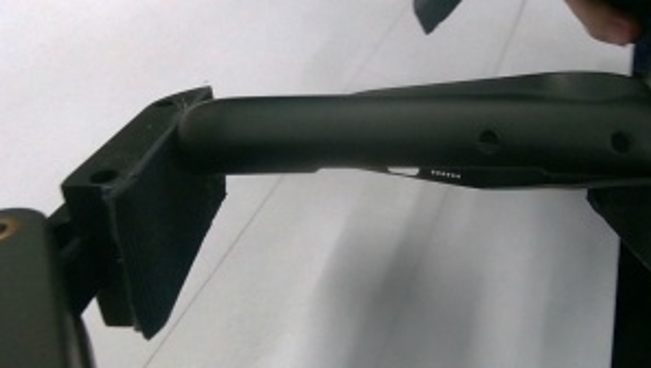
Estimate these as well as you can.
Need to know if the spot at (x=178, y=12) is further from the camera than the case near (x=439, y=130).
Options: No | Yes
Yes
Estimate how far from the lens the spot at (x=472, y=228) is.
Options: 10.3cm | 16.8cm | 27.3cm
27.3cm
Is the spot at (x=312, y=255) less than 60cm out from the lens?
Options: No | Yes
Yes
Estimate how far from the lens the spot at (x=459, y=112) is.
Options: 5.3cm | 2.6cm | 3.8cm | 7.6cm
7.6cm
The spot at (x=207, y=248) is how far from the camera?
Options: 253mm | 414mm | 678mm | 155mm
253mm
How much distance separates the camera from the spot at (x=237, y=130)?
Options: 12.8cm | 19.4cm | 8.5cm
8.5cm
